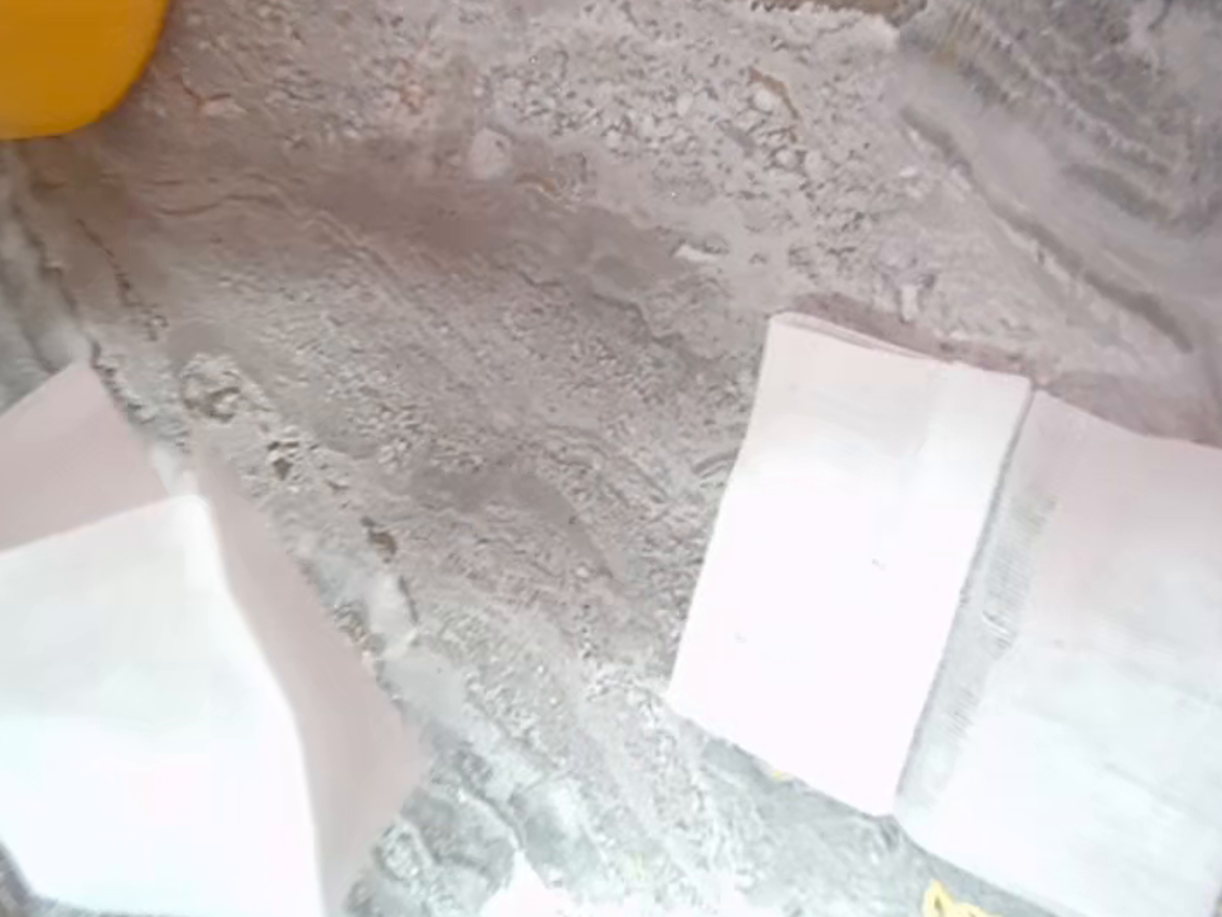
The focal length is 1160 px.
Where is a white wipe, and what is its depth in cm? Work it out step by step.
Position in the image: (879, 433)
Opposite edges: (782, 771), (901, 352)
Size in pixels = sqrt((901 - 782)^2 + (771 - 352)^2) = 436 px
Actual size ≈ 7.4 cm
Depth = focal length * actual size / size in pixels = 1160 * 7.4 / 436 = 19.7 cm
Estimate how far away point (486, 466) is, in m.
0.247
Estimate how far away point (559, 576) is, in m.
0.239
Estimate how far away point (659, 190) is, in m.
0.228
